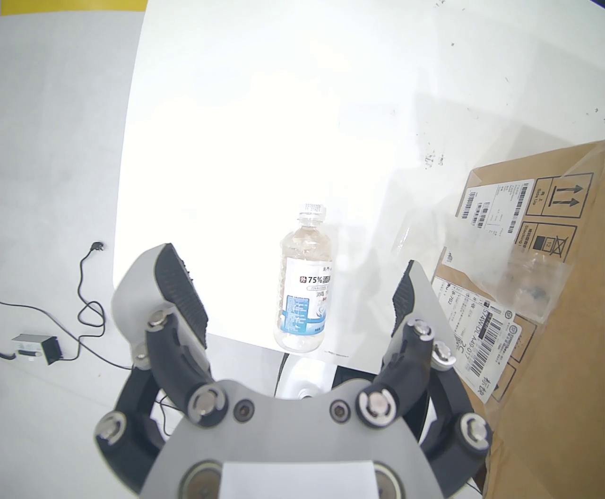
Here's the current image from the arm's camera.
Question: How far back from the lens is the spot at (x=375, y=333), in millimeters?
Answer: 329mm.

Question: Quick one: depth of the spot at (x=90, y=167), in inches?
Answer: 37.1in.

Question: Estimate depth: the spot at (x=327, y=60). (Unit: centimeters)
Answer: 26.9cm.

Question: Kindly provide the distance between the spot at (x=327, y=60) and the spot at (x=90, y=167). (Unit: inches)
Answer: 46.0in.

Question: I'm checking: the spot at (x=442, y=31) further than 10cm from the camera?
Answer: Yes.

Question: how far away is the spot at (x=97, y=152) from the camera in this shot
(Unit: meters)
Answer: 0.931m.

